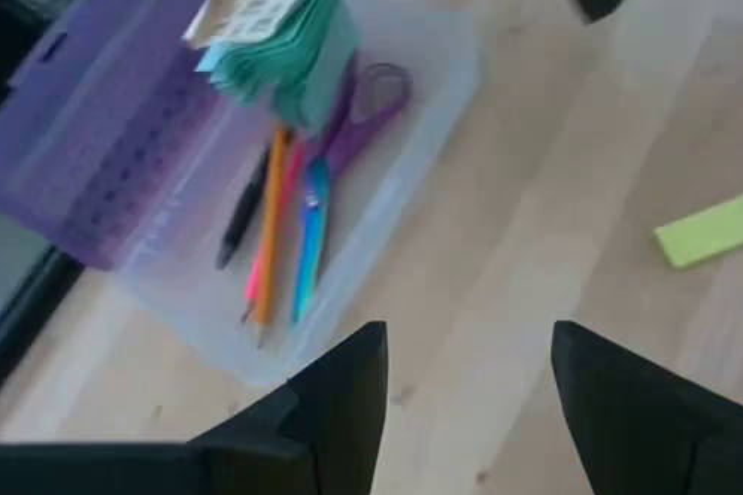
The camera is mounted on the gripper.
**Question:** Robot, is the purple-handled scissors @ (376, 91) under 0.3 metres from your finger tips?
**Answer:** yes

